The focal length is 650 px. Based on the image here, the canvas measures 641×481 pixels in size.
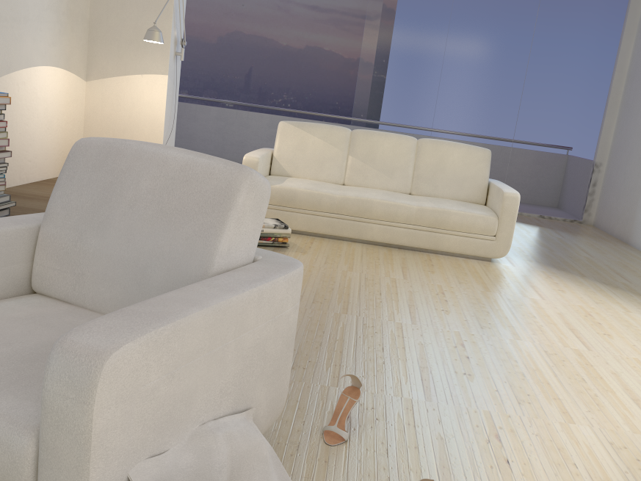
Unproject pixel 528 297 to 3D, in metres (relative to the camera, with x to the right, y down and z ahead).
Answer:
(1.33, 0.37, 4.16)

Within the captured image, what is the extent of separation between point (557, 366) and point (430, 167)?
2.83 meters

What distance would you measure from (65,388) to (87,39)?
16.5 ft

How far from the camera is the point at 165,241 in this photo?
68.9 inches

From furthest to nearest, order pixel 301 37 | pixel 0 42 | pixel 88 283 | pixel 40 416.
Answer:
pixel 301 37 > pixel 0 42 > pixel 88 283 > pixel 40 416

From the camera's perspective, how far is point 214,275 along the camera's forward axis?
5.58 ft

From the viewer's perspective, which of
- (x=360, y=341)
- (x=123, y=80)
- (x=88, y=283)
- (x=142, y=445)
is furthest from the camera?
(x=123, y=80)

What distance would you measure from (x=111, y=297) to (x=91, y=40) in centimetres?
440

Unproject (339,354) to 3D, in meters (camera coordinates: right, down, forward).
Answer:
(0.08, 0.49, 2.79)

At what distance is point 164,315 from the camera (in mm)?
1327

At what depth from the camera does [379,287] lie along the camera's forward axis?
3932 mm

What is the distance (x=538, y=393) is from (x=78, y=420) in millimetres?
2021

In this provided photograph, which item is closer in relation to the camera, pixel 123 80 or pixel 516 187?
pixel 123 80

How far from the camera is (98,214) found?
1.84 meters

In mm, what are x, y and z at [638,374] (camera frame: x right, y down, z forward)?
(1488, 626, 3036)

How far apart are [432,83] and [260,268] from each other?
661 cm

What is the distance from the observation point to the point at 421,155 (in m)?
5.58

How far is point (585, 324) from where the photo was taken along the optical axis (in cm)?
372

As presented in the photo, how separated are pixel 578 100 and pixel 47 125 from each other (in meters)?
5.94

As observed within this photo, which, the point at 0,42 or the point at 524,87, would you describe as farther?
the point at 524,87

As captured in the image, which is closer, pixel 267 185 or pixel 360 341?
pixel 267 185

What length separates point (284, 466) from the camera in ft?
6.18

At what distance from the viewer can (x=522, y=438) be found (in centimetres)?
225
